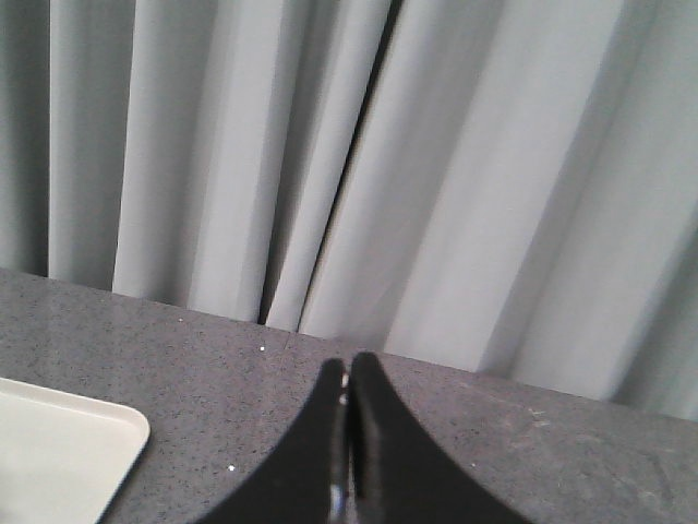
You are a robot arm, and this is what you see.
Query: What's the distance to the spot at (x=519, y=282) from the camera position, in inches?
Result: 25.4
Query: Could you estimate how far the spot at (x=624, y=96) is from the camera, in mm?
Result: 593
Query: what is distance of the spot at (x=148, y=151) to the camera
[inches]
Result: 24.0
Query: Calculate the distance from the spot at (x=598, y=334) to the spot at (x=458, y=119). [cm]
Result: 32.3
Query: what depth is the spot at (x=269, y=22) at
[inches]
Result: 21.3
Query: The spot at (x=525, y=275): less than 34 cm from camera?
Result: No.
